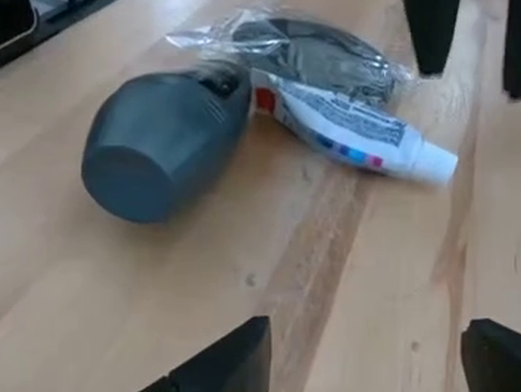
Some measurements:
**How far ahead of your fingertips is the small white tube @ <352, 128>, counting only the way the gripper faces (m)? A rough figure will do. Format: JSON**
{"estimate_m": 0.12}

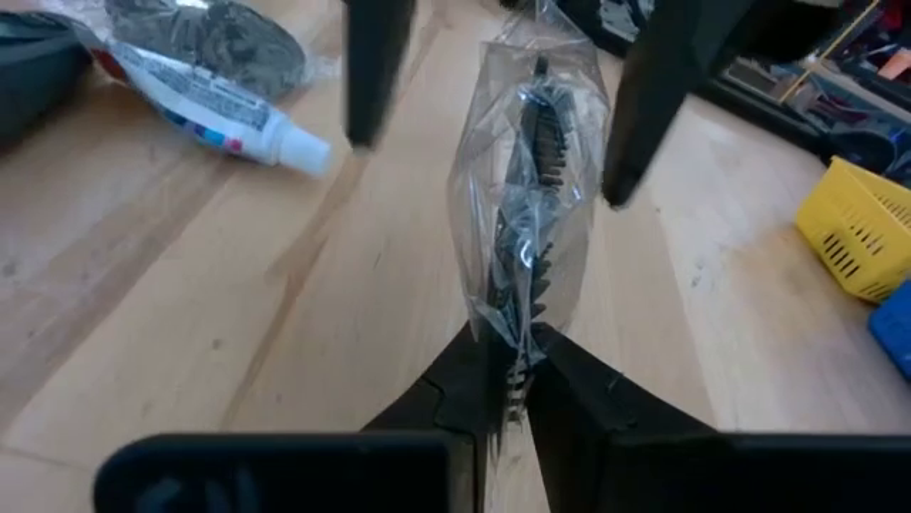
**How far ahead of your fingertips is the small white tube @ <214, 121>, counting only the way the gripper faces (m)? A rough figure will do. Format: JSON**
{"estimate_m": 0.10}

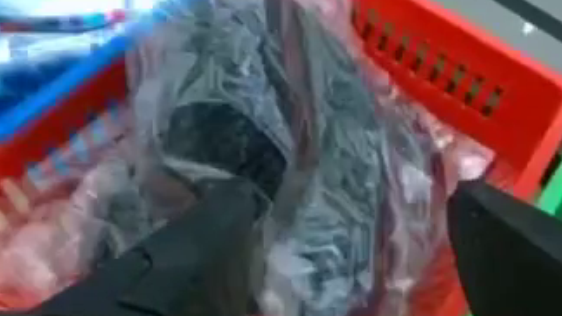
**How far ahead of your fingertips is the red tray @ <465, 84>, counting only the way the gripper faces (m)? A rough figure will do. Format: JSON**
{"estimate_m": 0.08}

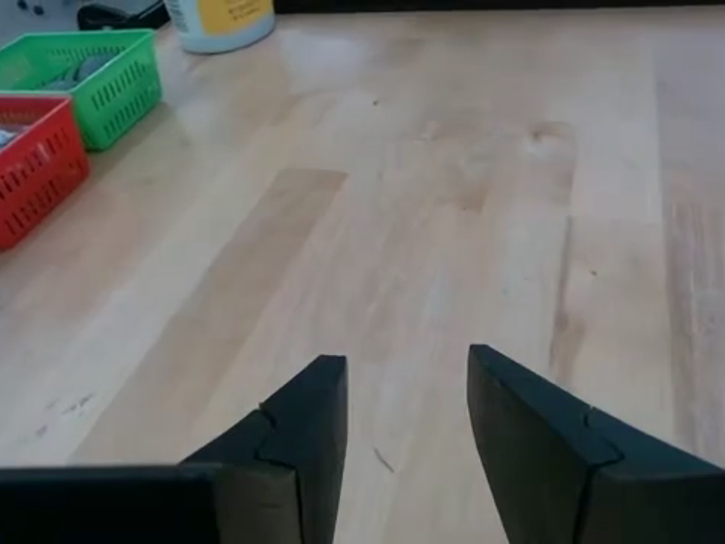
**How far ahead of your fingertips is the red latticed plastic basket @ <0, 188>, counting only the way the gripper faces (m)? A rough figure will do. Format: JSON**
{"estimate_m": 0.21}

